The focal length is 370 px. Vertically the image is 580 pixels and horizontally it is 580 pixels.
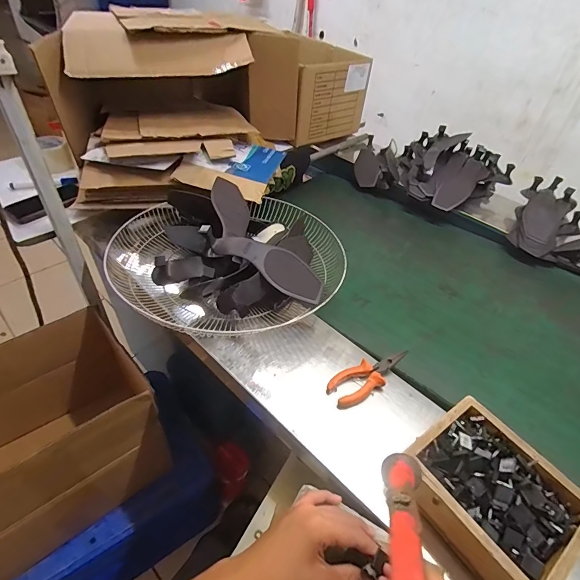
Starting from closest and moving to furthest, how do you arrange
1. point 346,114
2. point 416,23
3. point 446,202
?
point 446,202
point 346,114
point 416,23

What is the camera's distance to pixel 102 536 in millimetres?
826

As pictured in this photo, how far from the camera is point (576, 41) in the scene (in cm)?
138.0

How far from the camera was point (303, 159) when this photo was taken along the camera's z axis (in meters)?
1.101

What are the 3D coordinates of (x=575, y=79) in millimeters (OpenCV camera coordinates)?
(1121, -826, 1434)

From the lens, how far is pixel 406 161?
1.153 meters

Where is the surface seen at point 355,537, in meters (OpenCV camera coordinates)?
(0.062, 0.236, 0.348)

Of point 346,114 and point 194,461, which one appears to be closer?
point 194,461

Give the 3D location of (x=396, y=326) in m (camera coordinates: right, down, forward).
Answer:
(0.214, 0.074, 0.733)

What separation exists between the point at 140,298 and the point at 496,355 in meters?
0.642

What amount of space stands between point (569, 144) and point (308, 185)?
3.938 ft

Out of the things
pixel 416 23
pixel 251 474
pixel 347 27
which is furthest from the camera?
pixel 347 27

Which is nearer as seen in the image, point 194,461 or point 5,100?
point 5,100

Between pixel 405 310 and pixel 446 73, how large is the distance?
152.5 cm

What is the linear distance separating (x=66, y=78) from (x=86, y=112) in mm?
131

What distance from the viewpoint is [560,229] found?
94.0 centimetres

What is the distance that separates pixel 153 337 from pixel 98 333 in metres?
0.547

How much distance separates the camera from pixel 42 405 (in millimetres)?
937

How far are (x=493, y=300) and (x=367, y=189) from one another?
1.734ft

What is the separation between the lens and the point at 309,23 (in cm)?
206.2

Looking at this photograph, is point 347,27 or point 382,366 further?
point 347,27

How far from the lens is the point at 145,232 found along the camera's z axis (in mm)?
821

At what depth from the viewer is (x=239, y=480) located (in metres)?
1.065
